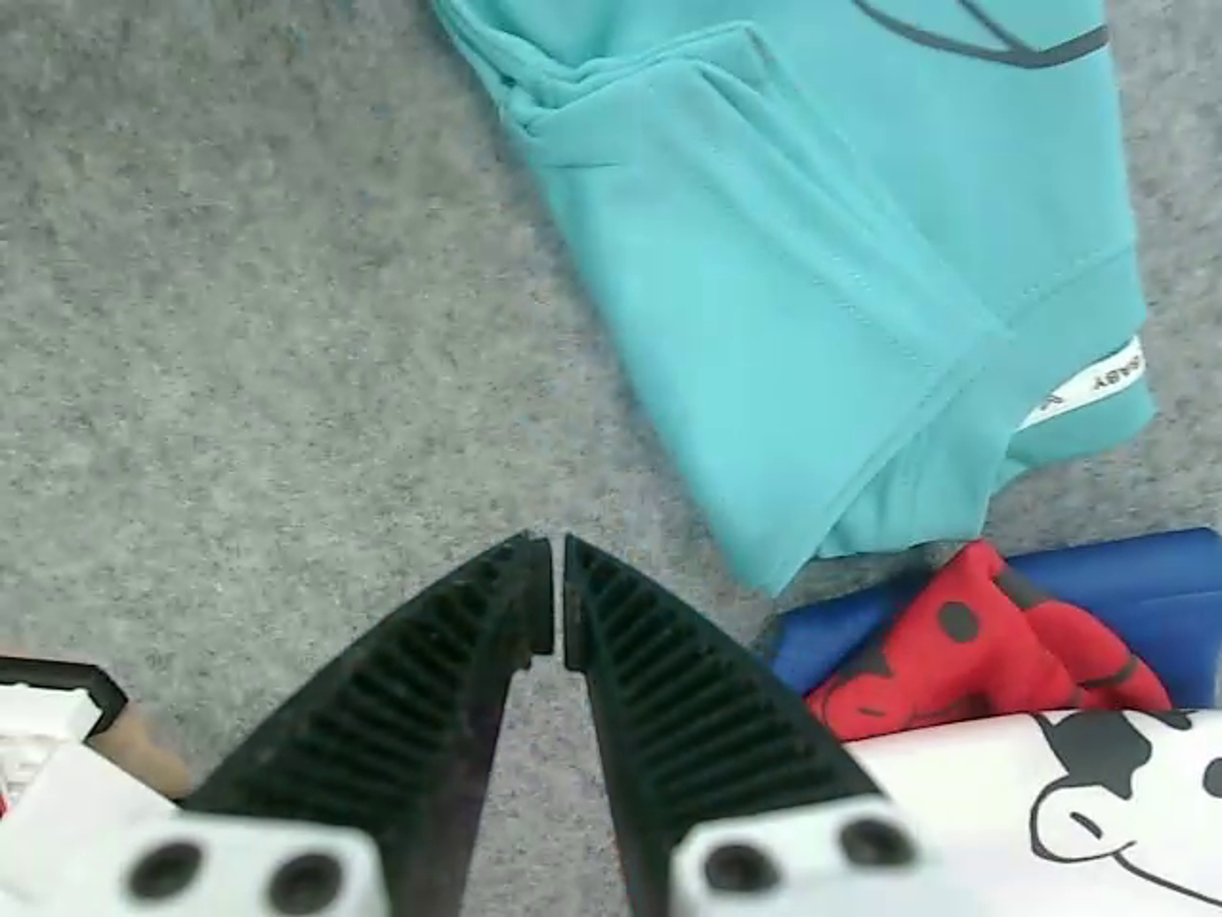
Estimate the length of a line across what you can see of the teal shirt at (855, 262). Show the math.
True span: about 13.6 cm
Edge pixels: (592, 297), (1133, 226)
Span in the image = sqrt((1133 - 592)^2 + (297 - 226)^2) = 546 px
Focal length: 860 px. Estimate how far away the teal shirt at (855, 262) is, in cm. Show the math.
Distance = focal length * true span / span in the image = 860 * 13.6 / 546 = 21.4 cm
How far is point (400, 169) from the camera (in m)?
0.205
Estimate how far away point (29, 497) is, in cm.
22.2
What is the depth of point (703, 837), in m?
0.076
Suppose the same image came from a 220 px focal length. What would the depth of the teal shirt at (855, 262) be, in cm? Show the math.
Distance = focal length * true span / span in the image = 220 * 13.6 / 546 = 5.5 cm
